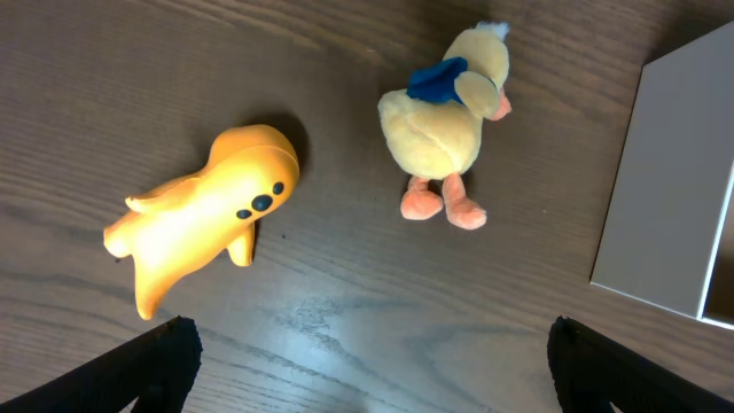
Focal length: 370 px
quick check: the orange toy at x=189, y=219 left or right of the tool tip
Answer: Left
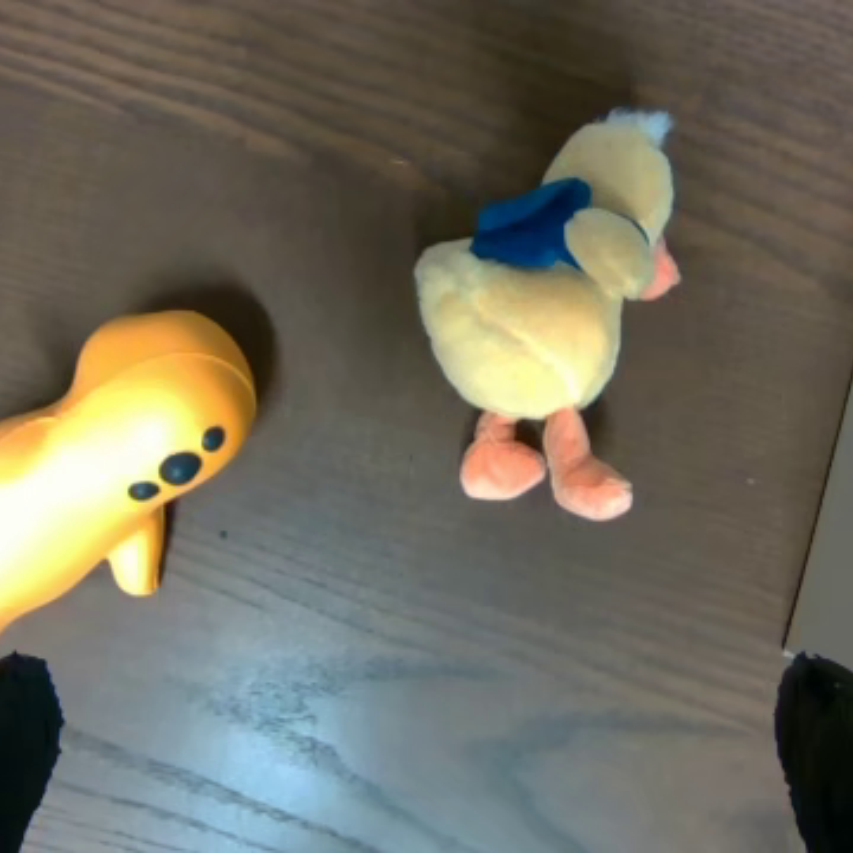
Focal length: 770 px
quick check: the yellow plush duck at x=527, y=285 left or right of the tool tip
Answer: Right
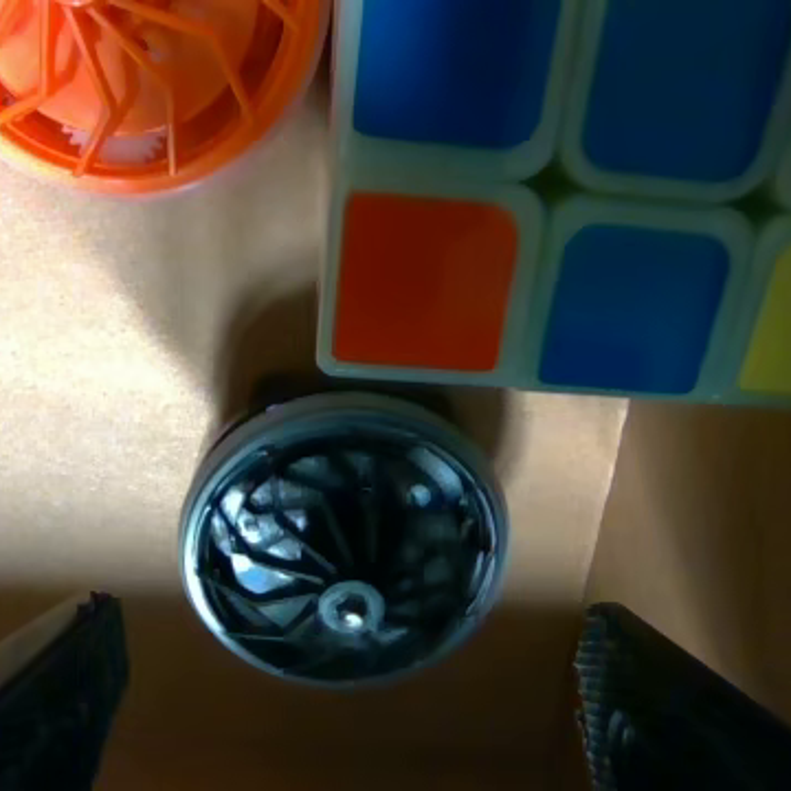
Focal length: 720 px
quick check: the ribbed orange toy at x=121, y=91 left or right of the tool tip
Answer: Left
